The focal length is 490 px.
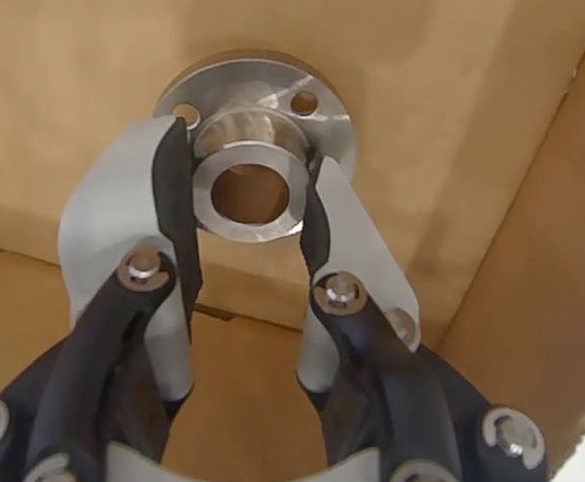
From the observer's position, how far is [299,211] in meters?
0.124

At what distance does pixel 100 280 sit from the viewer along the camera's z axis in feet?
0.284

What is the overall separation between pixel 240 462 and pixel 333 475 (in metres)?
0.087

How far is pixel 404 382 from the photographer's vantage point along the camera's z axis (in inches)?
3.08

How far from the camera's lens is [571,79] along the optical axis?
0.127 meters

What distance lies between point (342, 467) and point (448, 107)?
10.0cm

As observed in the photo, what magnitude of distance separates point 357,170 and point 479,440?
3.45 inches

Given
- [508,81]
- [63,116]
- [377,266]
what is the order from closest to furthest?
[377,266] → [508,81] → [63,116]

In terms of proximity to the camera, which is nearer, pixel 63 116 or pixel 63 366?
pixel 63 366

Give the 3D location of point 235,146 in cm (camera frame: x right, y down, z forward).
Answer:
(-1.3, -2.1, 11.0)

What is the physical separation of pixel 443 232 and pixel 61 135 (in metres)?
0.128

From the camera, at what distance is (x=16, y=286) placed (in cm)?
17.4

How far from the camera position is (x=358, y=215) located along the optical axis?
107 mm

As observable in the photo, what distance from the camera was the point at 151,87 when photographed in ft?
0.467

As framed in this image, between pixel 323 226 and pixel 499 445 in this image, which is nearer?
pixel 499 445

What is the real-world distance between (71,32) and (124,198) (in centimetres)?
8.0

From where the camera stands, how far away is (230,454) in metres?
0.148

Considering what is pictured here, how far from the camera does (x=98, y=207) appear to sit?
0.293 ft

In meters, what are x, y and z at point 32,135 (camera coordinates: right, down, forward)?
(-0.089, -0.036, 0.157)

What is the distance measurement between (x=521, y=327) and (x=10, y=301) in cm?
16.4

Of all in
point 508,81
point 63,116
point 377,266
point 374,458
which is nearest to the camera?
point 374,458

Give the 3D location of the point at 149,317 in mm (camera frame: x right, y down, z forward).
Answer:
(-24, 13, 83)

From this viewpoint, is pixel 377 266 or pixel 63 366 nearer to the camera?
pixel 63 366
